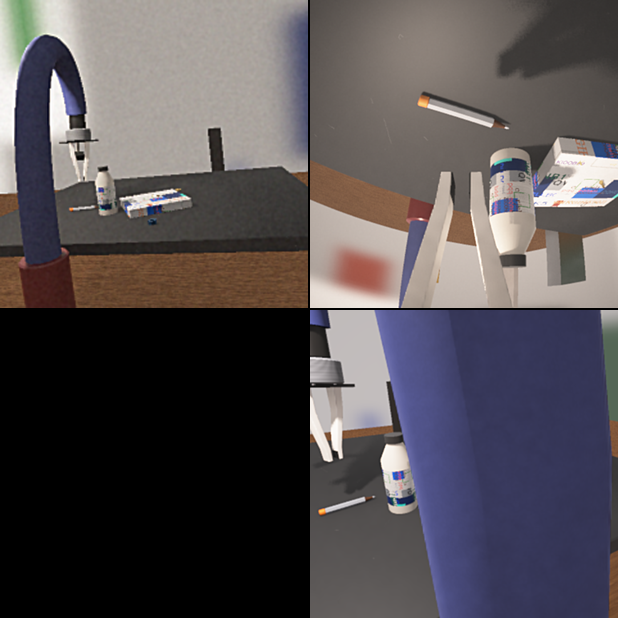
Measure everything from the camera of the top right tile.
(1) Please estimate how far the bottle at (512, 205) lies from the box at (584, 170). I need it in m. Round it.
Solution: 0.12 m
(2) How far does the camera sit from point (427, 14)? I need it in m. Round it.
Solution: 0.13 m
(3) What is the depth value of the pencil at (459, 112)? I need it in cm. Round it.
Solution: 20 cm
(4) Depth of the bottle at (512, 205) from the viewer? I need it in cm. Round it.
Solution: 21 cm
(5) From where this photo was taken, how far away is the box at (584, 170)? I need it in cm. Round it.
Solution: 24 cm
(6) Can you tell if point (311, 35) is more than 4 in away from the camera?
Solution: yes
